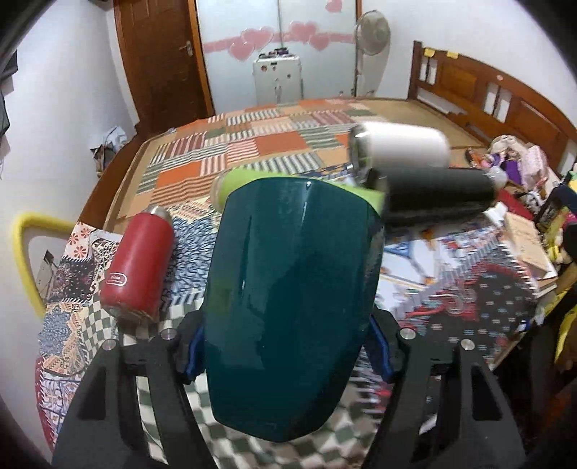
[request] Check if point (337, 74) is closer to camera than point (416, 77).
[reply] No
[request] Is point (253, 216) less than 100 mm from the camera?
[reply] Yes
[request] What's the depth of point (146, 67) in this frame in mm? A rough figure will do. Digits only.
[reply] 1521
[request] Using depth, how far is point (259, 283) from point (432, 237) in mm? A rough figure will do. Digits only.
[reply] 234
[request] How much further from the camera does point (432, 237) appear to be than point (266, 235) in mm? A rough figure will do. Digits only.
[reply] 154
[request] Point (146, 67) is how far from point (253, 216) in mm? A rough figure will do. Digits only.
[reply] 2780
